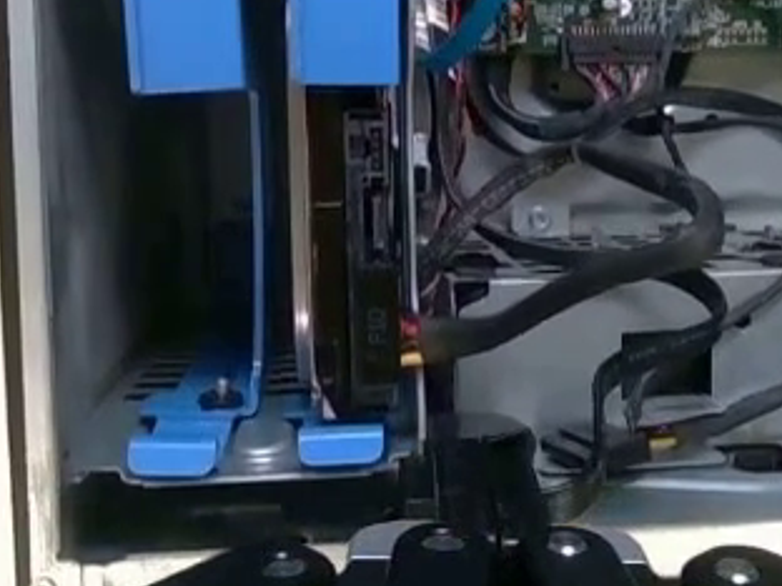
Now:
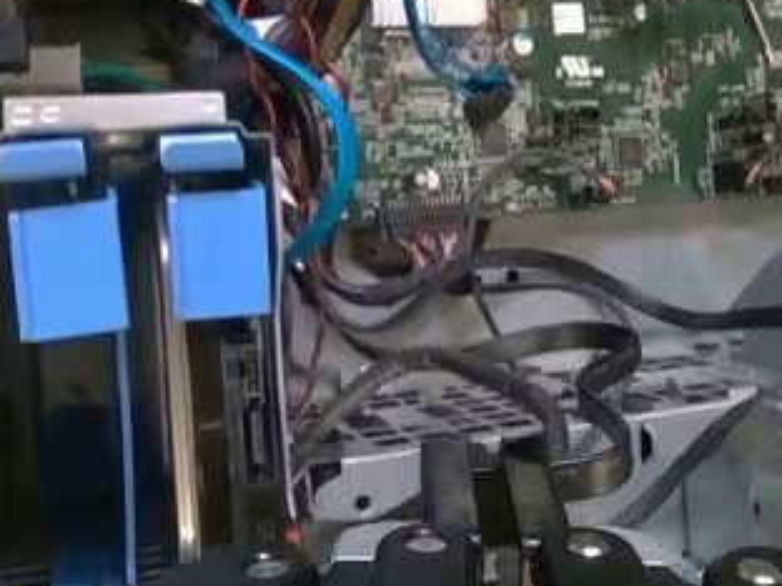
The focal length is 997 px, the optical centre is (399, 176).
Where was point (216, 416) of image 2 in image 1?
[336, 196]
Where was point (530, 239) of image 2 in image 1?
[733, 80]
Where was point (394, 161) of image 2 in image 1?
out of view
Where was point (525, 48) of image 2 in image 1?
out of view
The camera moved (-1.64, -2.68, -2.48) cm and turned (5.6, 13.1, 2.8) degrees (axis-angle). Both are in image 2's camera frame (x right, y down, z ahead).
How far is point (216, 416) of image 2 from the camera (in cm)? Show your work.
In image 1: (336, 196)
Lens distortion: small
Corrected for the turn = (336, 196) rotated by (-5.6, -13.1, -2.8) degrees = (102, 306)
Disparity in x = 102 - 216 = -114 px
Pixels from centre = 102 - 399 = -297 px
Depth = (focal length · move right - pixels from centre · move ahead) / disparity = (997 · (-1.64) - (-297) · (-2.48)) / (-114) = (-1635.08 - 736.56) / (-114) = -2371.64 / (-114) = 20.8 cm
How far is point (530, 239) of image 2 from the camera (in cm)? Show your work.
In image 1: (733, 80)
Lens distortion: small
Corrected for the turn = (733, 80) rotated by (-5.6, -13.1, -2.8) degrees = (490, 170)
Disparity in y = 170 - 239 = -69 px
Pixels from centre = 170 - 176 = -6 px
Depth = (focal length · move down - pixels from centre · move ahead) / disparity = (997 · (-2.68) - (-6) · (-2.48)) / (-69) = (-2671.96 - 14.88) / (-69) = -2686.84 / (-69) = 38.9 cm
